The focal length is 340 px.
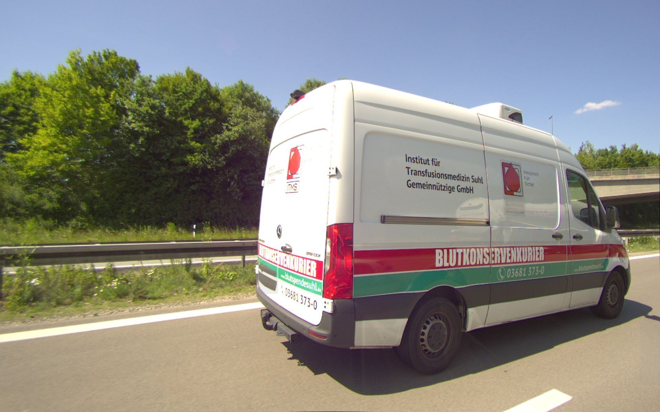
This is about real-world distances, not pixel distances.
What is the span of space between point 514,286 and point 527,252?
0.45m

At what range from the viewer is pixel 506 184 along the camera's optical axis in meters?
3.80

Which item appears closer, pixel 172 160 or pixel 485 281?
pixel 485 281

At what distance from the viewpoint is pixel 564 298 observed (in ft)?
13.9

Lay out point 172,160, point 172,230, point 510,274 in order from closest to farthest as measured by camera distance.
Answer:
point 510,274
point 172,230
point 172,160

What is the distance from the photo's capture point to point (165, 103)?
2087 mm

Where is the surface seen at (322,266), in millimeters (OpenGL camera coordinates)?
(-72, -412, -2493)

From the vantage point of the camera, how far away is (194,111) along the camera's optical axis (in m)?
2.17

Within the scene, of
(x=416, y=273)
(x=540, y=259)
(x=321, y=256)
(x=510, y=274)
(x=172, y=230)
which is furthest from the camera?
(x=172, y=230)

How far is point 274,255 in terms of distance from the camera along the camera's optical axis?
2.41 m

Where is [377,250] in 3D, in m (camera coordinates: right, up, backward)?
(0.39, -0.34, -2.90)

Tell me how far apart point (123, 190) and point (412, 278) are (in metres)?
27.9

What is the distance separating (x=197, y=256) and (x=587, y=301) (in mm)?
6318

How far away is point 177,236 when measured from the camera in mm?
22840

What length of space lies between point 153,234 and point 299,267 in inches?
906

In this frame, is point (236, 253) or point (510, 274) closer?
point (236, 253)

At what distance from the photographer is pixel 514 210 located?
12.8 ft

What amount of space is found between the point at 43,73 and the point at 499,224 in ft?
12.9

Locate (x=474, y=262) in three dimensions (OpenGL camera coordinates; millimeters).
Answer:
(1433, -529, -3419)

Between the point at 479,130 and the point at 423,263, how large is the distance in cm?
168

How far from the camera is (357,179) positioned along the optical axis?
2.70 m

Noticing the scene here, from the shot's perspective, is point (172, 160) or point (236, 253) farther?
point (172, 160)

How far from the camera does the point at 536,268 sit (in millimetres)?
3968
